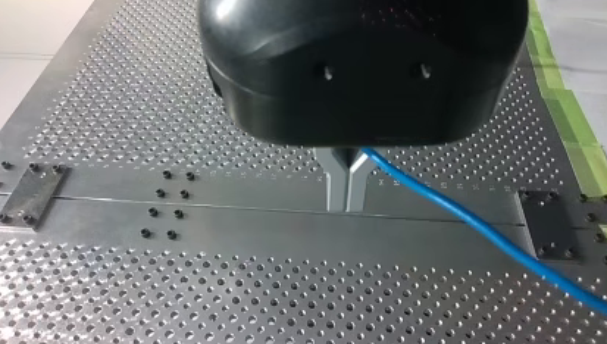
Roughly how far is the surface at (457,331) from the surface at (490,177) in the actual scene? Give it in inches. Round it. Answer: Around 9 in, point to point.
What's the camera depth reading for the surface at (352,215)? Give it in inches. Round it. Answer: The surface at (352,215) sits about 21 in away.
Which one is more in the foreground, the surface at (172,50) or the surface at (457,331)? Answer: The surface at (457,331).
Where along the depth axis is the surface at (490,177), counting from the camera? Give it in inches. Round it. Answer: Maybe 23 in.
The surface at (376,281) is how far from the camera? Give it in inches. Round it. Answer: Somewhere near 19 in.
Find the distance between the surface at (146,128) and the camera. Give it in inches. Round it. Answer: Its depth is about 25 in.
